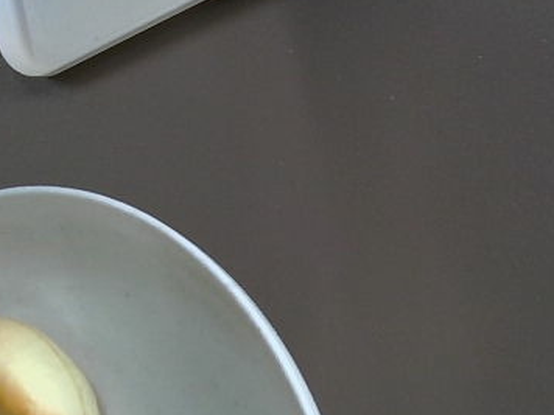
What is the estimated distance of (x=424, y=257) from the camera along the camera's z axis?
1.059ft

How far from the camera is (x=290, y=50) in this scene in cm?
35.7

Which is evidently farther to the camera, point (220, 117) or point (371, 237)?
point (220, 117)

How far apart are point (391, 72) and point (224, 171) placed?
0.10 meters

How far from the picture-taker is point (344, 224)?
1.117 feet

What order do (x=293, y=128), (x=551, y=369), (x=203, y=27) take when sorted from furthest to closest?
(x=203, y=27)
(x=293, y=128)
(x=551, y=369)

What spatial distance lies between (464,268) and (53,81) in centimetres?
25.7

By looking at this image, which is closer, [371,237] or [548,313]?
[548,313]

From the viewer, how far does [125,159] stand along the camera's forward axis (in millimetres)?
398

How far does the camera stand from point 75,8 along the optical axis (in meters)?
0.41

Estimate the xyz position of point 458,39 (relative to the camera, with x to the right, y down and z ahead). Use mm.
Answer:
(80, -74, 321)

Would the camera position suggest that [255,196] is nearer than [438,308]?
No

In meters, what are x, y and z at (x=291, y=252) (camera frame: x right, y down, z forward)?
(0.007, 0.022, 0.352)

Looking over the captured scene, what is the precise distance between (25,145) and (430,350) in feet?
0.87

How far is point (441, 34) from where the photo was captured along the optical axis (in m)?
0.32

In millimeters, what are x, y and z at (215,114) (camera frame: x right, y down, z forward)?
(-32, -48, 374)

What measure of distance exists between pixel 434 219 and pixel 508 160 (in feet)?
0.13

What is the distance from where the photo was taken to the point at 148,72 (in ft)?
1.29

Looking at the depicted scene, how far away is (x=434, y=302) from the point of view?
0.32 m

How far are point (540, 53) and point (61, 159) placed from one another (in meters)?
0.26

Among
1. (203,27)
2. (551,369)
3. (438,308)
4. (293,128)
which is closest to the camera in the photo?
(551,369)

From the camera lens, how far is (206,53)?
378 mm

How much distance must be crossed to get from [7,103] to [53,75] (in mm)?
42
